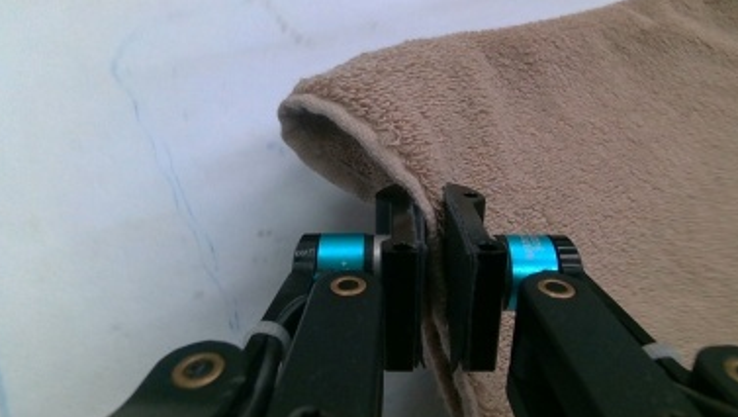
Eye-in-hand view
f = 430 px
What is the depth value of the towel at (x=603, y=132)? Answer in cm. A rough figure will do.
17
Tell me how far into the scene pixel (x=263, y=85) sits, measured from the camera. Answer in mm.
170
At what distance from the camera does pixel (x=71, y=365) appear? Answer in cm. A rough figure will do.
11
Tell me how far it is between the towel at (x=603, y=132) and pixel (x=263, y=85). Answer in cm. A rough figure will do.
14
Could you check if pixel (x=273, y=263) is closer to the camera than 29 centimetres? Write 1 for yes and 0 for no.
1
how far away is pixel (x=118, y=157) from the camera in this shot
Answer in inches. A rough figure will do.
6
